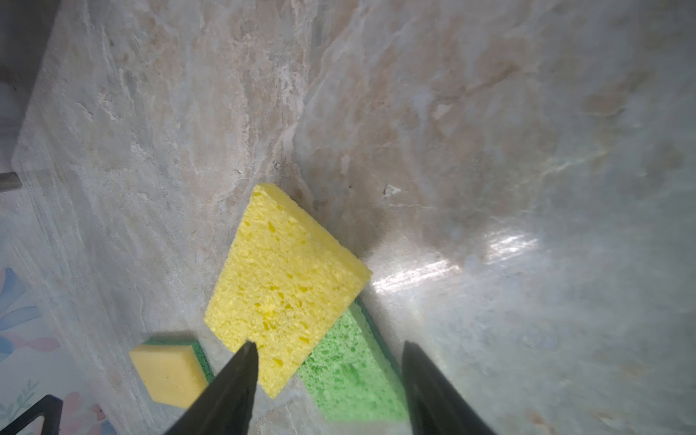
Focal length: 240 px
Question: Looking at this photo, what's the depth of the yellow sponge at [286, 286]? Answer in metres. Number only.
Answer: 0.137

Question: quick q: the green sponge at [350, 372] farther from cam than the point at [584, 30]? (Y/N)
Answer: Y

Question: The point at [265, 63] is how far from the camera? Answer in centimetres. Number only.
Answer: 14.4

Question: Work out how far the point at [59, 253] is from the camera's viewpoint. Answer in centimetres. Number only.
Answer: 36.0

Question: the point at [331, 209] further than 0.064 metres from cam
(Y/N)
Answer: Y

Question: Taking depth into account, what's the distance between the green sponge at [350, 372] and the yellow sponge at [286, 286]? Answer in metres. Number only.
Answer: 0.072

